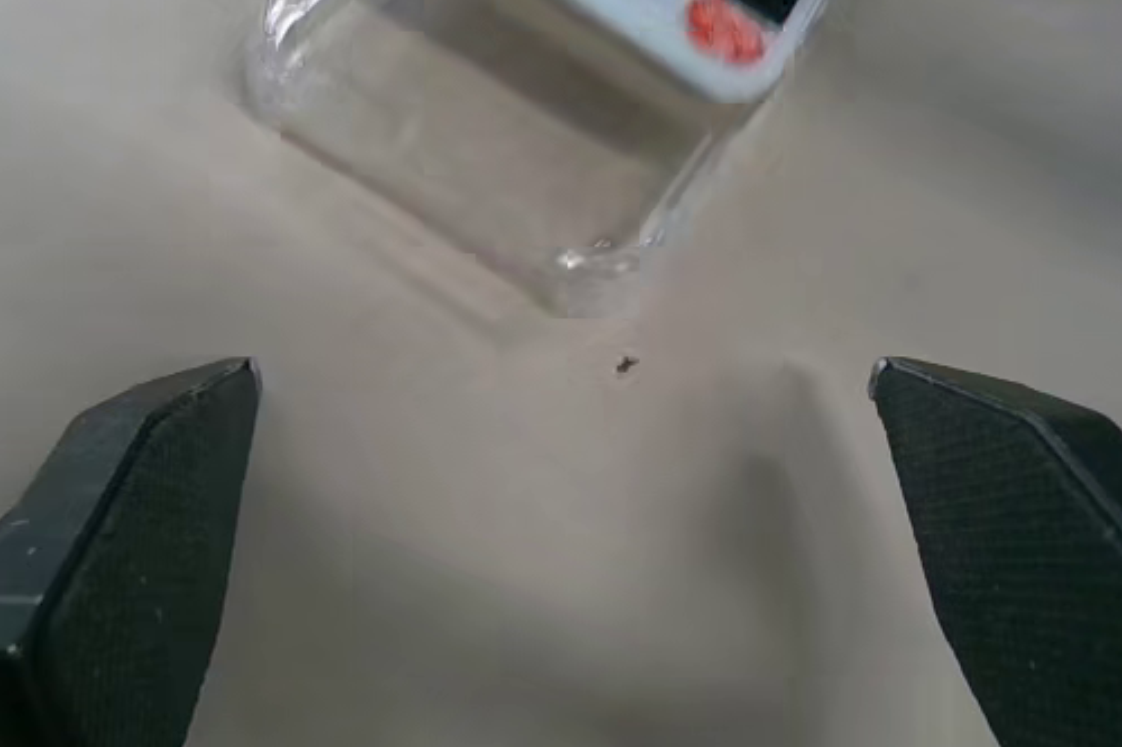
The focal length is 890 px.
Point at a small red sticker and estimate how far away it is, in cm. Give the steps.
Position in the image: (723, 30)
Edge pixels: (690, 2), (754, 59)
Apparent size = √((754 − 690)² + (59 − 2)²) = 86 px
True size ≈ 1.0 cm
Distance from the camera = focal length × true size ÷ apparent size = 890 × 1.0 ÷ 86 = 10.3 cm
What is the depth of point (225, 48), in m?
0.12
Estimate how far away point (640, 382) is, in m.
0.11
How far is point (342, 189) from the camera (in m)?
0.12
